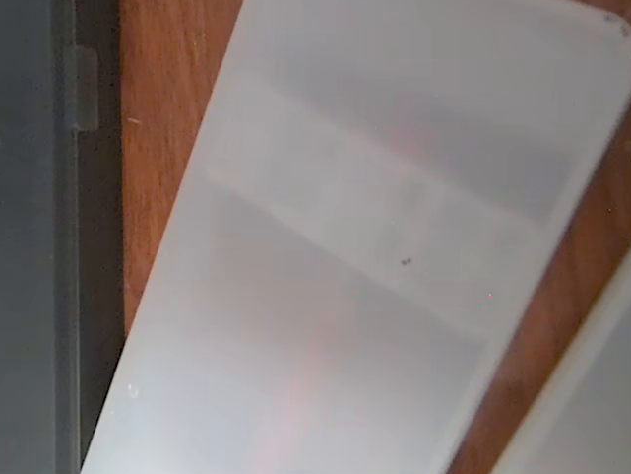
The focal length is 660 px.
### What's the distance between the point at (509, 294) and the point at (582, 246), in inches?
0.8 in

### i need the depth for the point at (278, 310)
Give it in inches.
5.3 in

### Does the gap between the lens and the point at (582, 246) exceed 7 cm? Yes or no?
yes

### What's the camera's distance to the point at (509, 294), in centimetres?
11.9 cm

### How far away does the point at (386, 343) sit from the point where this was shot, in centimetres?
12.8 cm

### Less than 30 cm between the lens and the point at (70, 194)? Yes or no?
yes

